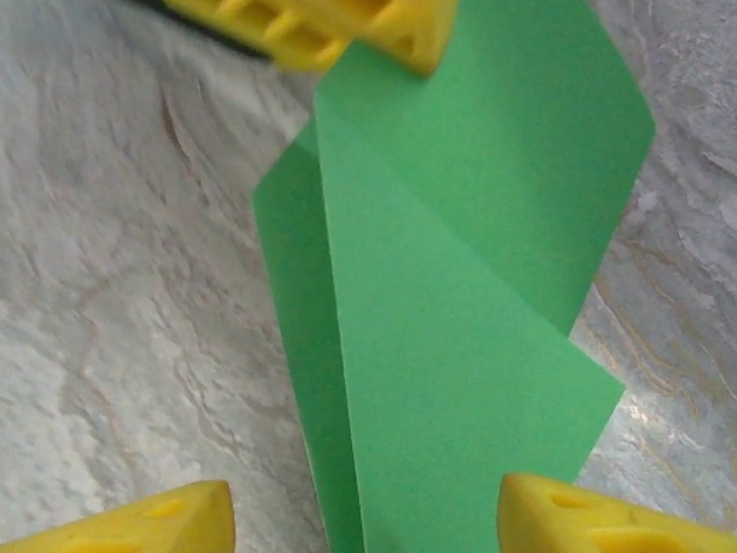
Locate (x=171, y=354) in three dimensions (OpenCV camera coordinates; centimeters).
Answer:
(-5.0, 2.0, 13.8)

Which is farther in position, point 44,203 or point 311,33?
point 44,203

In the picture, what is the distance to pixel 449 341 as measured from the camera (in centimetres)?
11.9

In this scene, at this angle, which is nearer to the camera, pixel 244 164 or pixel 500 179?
pixel 500 179

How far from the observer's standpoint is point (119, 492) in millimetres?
125

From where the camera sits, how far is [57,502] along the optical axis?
12.2 centimetres

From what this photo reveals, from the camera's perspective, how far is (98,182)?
15.2 centimetres

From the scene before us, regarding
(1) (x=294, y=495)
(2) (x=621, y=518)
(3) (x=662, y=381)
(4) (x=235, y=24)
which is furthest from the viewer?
(3) (x=662, y=381)

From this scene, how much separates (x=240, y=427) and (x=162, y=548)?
0.07m

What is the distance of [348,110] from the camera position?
0.368 feet

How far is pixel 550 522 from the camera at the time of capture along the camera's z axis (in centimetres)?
7.2

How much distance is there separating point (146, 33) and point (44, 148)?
0.05 m

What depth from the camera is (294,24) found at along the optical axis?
11.5 centimetres

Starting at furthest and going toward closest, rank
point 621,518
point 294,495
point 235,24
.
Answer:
point 294,495 > point 235,24 > point 621,518

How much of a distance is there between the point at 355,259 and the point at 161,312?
6.1cm

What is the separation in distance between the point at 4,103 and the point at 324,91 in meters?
0.11

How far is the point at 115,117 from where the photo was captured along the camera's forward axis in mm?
160

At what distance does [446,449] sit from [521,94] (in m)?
0.09

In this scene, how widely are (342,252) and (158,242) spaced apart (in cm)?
6.5

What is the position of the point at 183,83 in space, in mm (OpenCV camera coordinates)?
(-56, -58, 169)

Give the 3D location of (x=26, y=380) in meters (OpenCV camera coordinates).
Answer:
(-0.082, 0.025, 0.130)

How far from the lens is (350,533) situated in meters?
0.12

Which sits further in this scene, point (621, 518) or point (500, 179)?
point (500, 179)
